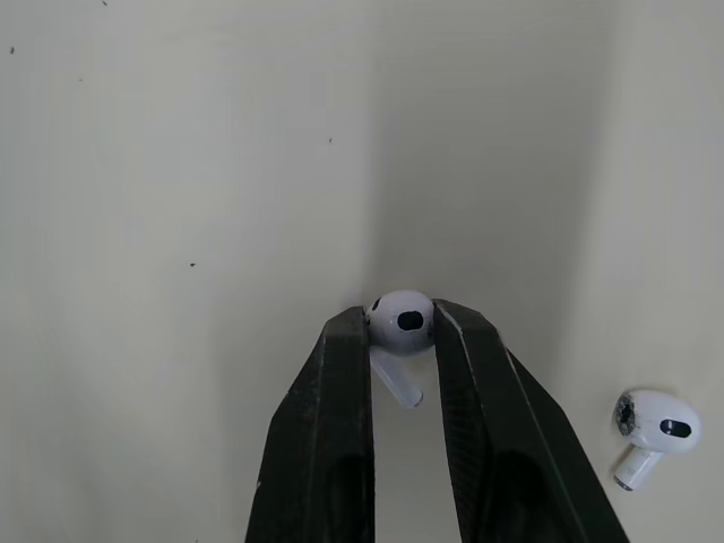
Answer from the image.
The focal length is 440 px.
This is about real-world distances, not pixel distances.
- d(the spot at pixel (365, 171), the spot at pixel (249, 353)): 5 centimeters.
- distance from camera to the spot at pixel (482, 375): 7 centimeters.
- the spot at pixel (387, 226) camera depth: 10 centimeters.
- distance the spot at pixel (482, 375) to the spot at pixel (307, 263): 5 centimeters.
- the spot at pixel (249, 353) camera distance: 11 centimeters.
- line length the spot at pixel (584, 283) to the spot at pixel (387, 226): 5 centimeters.
